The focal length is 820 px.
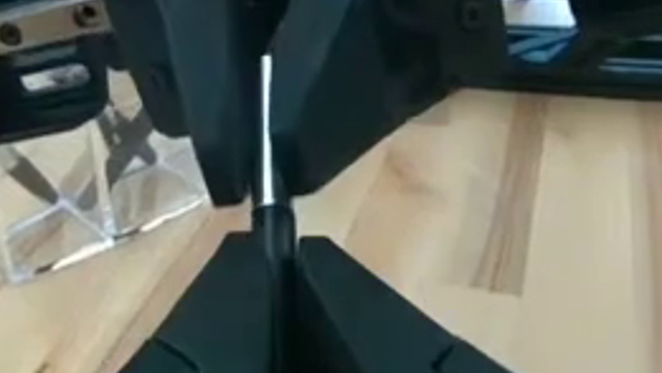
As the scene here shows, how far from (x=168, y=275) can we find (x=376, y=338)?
357mm

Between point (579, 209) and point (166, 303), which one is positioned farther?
point (579, 209)

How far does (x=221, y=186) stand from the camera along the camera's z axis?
14.1cm

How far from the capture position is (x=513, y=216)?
0.462 meters

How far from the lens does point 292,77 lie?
0.147m

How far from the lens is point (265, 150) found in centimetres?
14.5

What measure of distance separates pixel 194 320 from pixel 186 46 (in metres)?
0.082

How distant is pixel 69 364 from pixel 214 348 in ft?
1.057

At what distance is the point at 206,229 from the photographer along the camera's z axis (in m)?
0.458

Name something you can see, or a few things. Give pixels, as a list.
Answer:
- thin brush (267, 214)

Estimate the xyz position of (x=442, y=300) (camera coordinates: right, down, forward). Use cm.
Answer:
(5.1, 5.3, 40.3)

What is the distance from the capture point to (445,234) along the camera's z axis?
1.474 ft

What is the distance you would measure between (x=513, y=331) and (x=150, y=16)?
10.54 inches

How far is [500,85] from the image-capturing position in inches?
23.29

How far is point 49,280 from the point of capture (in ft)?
1.379

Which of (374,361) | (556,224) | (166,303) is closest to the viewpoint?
(374,361)

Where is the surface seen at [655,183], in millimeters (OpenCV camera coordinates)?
(177, -2, 485)

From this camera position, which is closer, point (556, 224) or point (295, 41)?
point (295, 41)
